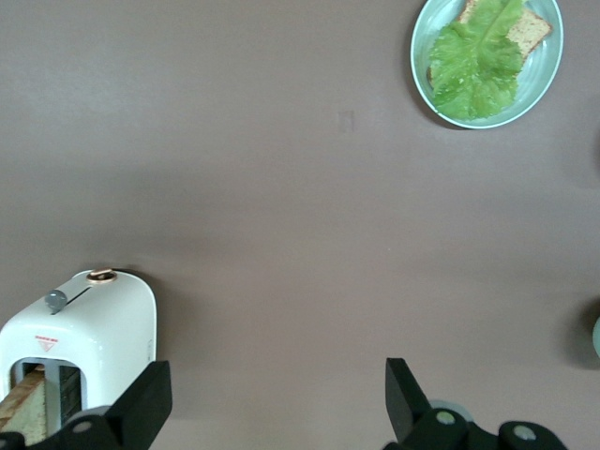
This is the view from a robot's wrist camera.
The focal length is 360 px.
The point at (60, 342) or the point at (525, 239): which one is nearer the camera? the point at (60, 342)
The point at (161, 78) or the point at (187, 384): which one is nearer the camera? the point at (161, 78)
Camera distance of the point at (330, 147)? Spell it out. fifty-two centimetres
Please report the distance between the lens and the point at (37, 376). Spell it out. forty-four centimetres
